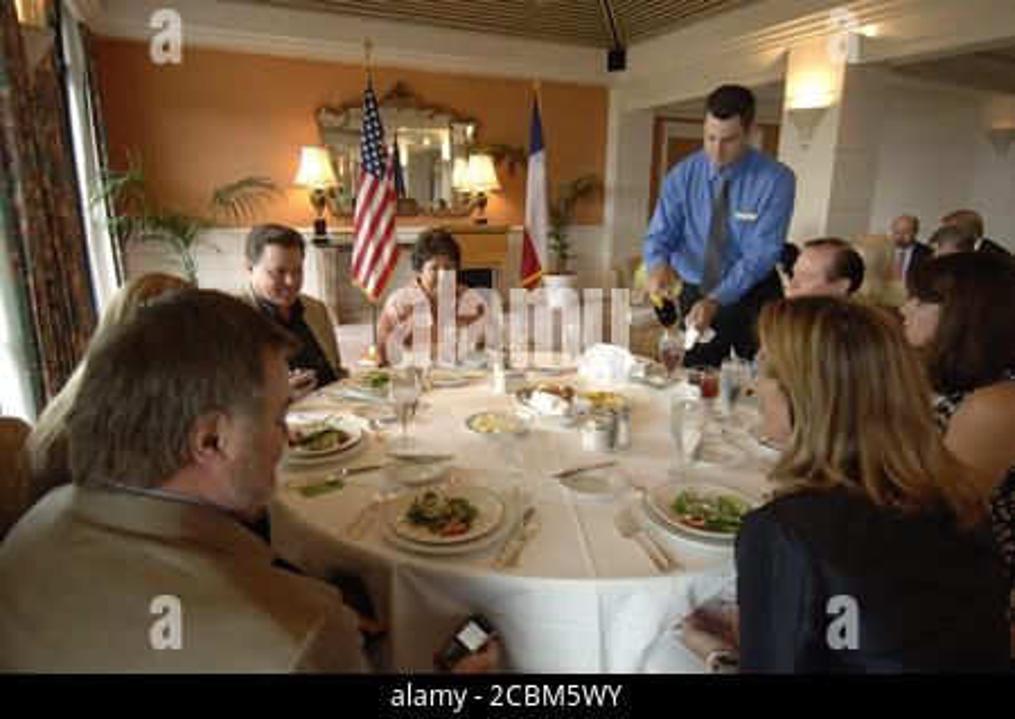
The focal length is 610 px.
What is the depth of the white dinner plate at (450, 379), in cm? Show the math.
Endpoints: (426, 378), (468, 378)
True size ≈ 14.6 cm
Apparent size = 468 - 426 = 42 px
Distance = focal length * true size / apparent size = 610 * 14.6 / 42 = 212.0 cm
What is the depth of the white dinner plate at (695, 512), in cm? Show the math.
Endpoints: (645, 495), (747, 513)
True size ≈ 21.9 cm
Apparent size = sqrt((747 - 645)^2 + (513 - 495)^2) = 104 px
Distance = focal length * true size / apparent size = 610 * 21.9 / 104 = 128.5 cm
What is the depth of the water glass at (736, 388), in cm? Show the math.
Endpoints: (732, 353), (732, 423)
True size ≈ 20.6 cm
Apparent size = 423 - 353 = 70 px
Distance = focal length * true size / apparent size = 610 * 20.6 / 70 = 179.5 cm
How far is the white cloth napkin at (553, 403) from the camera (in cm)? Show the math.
Endpoints: (529, 398), (571, 412)
True size ≈ 12.6 cm
Apparent size = sqrt((571 - 529)^2 + (412 - 398)^2) = 44 px
Distance = focal length * true size / apparent size = 610 * 12.6 / 44 = 174.7 cm
